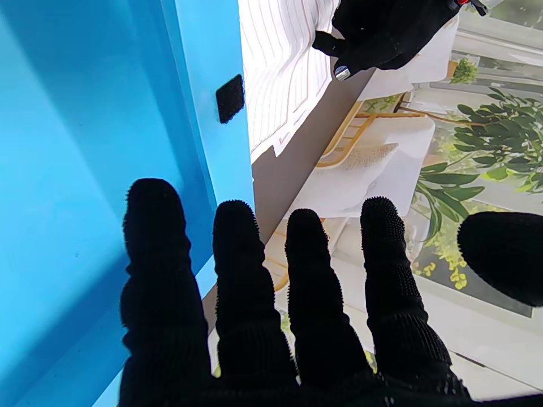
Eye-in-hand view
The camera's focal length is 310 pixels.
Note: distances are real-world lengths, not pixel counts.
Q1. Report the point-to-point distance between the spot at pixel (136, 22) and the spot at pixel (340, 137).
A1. About 56.6 centimetres apart.

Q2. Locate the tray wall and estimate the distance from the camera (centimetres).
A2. (59, 141), 16.4 centimetres

